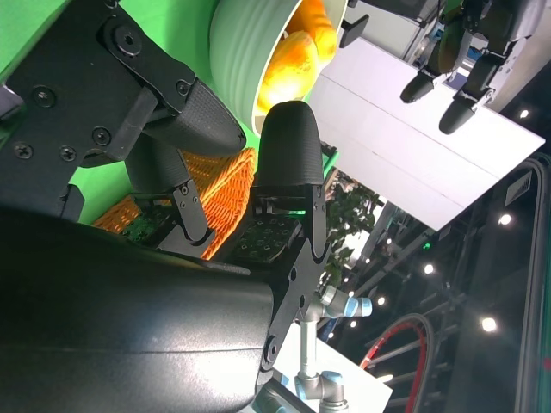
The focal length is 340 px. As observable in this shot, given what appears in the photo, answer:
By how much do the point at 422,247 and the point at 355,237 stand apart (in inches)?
60.91

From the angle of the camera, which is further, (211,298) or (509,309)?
(509,309)

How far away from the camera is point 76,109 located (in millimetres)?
60

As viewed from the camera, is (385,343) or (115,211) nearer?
(115,211)

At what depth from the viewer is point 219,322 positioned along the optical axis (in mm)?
64

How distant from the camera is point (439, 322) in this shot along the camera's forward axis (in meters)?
4.212

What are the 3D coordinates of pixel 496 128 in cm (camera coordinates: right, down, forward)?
(137.3, -49.3, 210.7)

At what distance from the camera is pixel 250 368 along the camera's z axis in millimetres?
72

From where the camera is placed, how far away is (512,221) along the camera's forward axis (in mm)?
3902

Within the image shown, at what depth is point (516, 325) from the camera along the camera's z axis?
9.886 ft

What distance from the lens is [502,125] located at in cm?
208.2

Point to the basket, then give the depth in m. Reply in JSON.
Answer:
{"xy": [228, 194], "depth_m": 0.545}

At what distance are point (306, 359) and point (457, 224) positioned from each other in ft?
13.184

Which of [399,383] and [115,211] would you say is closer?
[115,211]

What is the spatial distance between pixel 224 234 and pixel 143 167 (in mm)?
440

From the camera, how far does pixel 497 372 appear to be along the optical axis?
2.909m

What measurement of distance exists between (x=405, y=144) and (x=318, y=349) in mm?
1538

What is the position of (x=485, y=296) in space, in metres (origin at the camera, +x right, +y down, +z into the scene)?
(2.239, 0.994, 3.626)
